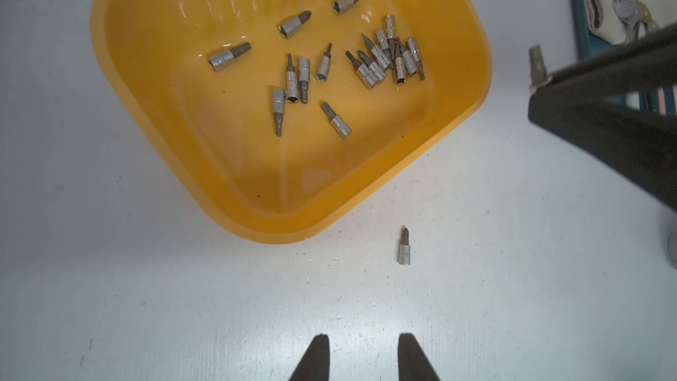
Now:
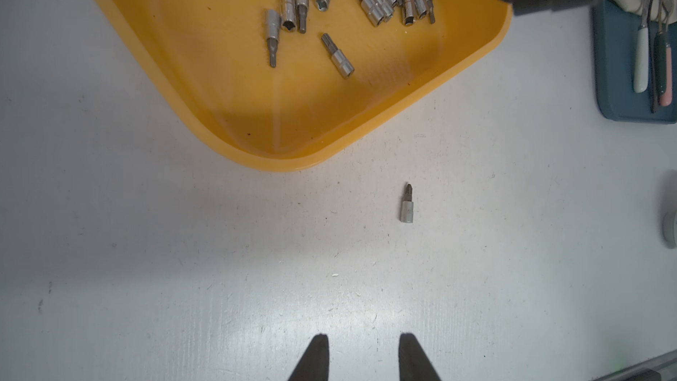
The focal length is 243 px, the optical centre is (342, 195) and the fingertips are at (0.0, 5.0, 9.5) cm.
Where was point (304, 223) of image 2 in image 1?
[309, 271]
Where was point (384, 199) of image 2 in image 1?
[382, 243]
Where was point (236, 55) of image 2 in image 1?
[247, 129]
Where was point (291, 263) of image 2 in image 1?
[298, 309]
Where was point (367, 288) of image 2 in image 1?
[369, 328]
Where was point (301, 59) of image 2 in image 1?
[303, 127]
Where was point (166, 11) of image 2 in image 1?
[188, 99]
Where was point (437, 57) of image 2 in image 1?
[428, 109]
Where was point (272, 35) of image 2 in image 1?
[278, 110]
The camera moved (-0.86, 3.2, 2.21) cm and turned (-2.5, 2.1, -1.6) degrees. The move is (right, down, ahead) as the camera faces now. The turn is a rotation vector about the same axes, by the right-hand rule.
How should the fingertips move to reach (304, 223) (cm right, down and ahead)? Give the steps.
Match in image 1: (309, 271)
Lens distortion: small, but non-square pixels can throw off triangulation
Depth ≈ 19.6 cm
Right of the camera ≈ -3.1 cm
Down from the camera ≈ 2.1 cm
From the fingertips = (right, down, depth) − fingertips = (-3.1, 2.1, 19.6) − (0.0, 5.0, 9.5) = (-3.1, -2.9, 10.1) cm
Between the fingers? no
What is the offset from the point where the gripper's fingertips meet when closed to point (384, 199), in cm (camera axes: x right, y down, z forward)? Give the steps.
Match in image 1: (382, 243)
Lens distortion: small, but non-square pixels can throw off triangulation
Depth ≈ 22.3 cm
Right of the camera = (x − centre x) × depth ÷ focal length = (384 − 342) × 22.3 ÷ 243 = 3.9 cm
Down from the camera = (y − centre y) × depth ÷ focal length = (199 − 195) × 22.3 ÷ 243 = 0.4 cm
From the fingertips = (right, down, depth) − fingertips = (3.9, 0.4, 22.3) − (0.0, 5.0, 9.5) = (3.9, -4.6, 12.8) cm
Between the fingers? no
